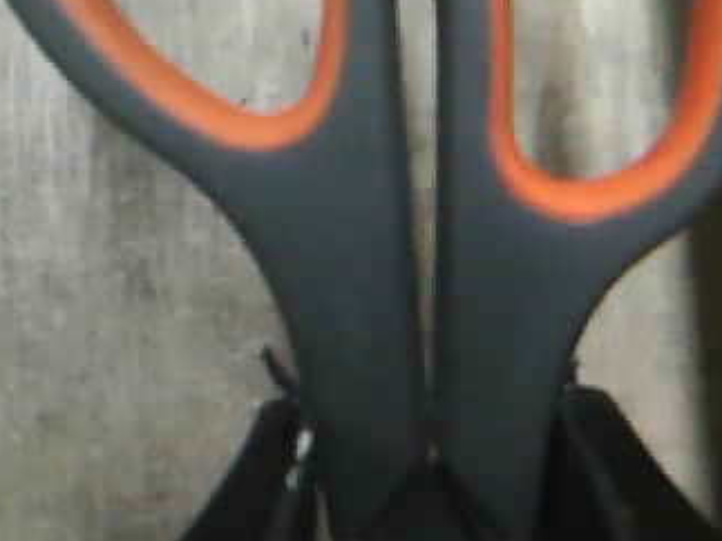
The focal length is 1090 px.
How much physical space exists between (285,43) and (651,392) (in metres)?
0.087

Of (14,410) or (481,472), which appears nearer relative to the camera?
(481,472)

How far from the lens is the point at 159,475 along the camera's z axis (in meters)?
0.173

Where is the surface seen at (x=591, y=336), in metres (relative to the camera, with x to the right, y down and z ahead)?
(0.040, 0.011, 0.189)

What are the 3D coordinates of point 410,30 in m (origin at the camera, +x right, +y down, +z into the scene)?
(0.008, -0.037, 0.167)

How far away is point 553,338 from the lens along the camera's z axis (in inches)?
4.39

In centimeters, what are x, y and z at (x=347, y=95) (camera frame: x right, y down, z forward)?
(-0.1, -1.7, 10.5)

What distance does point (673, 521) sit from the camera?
0.087 m

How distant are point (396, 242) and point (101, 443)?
3.19 inches

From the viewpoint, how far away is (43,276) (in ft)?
0.557

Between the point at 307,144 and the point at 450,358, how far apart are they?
0.026 metres

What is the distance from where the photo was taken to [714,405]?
0.174 metres

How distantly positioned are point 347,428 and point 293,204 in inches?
0.92

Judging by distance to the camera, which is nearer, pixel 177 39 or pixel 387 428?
pixel 387 428

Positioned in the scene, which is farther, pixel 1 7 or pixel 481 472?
pixel 1 7

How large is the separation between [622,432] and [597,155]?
0.096m

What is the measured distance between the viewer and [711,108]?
0.108m

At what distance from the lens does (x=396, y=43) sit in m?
0.105

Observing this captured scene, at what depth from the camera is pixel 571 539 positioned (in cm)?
9.3

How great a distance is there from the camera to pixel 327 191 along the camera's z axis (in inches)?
4.19
